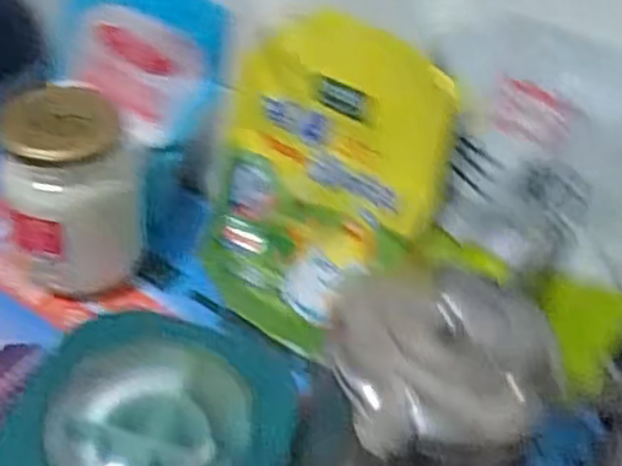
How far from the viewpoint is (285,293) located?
533 mm

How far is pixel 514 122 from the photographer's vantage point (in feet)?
1.386

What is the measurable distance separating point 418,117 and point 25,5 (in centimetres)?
33.1

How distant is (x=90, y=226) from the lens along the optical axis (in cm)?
51.5

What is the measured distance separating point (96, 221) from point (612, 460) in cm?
34.5

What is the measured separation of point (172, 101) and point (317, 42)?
0.156 m

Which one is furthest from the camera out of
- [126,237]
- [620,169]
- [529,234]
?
[126,237]

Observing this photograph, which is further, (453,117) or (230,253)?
(230,253)

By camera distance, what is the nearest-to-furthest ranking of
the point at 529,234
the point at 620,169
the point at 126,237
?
the point at 620,169 < the point at 529,234 < the point at 126,237

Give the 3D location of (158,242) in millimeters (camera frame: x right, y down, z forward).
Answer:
(-103, 6, 575)

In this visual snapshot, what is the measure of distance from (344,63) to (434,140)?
0.219 feet

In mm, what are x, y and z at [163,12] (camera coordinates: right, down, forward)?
(-96, -143, 552)

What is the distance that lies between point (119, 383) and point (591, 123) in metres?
0.266

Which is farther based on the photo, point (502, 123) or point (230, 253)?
point (230, 253)

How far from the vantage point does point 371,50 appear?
1.498ft

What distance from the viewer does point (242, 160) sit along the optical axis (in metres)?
0.546

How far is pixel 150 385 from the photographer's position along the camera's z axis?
43.4 centimetres

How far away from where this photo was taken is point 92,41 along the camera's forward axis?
60.3cm

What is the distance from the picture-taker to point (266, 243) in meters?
0.534

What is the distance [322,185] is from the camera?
20.12 inches

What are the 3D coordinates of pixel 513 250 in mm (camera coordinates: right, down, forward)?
(112, 10, 472)

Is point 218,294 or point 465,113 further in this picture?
point 218,294

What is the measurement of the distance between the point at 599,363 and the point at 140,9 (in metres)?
0.365
